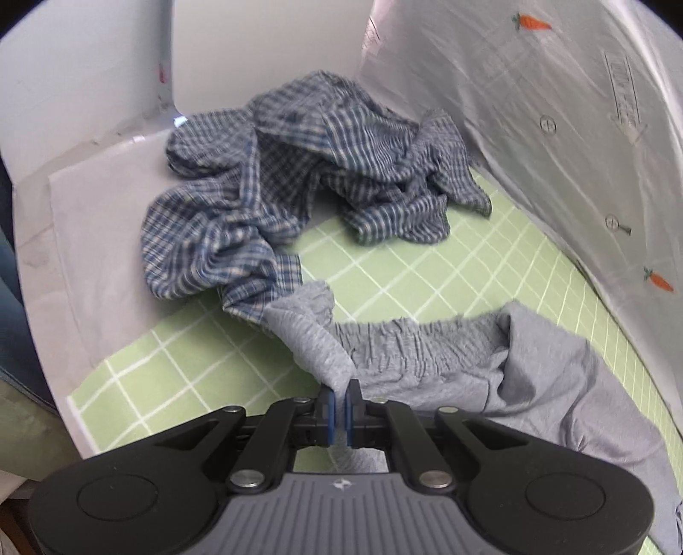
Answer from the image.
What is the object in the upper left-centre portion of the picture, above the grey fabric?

It is a crumpled piece of blue and white checked cloth.

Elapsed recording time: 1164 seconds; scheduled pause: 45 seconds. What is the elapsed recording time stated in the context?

The elapsed recording time is 1164 seconds.

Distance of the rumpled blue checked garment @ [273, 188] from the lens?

Approximately 300 mm

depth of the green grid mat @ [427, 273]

Approximately 342 mm

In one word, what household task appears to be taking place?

Laundry

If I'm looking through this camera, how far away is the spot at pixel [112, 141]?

Approximately 322 mm

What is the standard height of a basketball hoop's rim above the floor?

The standard height of a basketball rim is 10 feet, or approximately 3.05 metres.

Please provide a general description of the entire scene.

A black two-fingered gripper is positioned over a light green surface marked with white grid lines and holds part of a grey fabric item. Another rumpled fabric item lies nearby. A pale sheet decorated with small pictures, including orange carrots, appears on the right.

